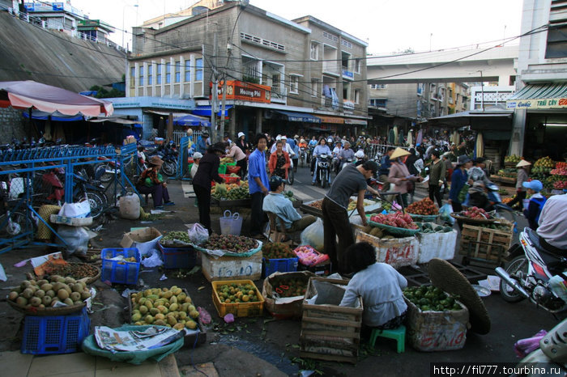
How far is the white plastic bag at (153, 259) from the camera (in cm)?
605.1
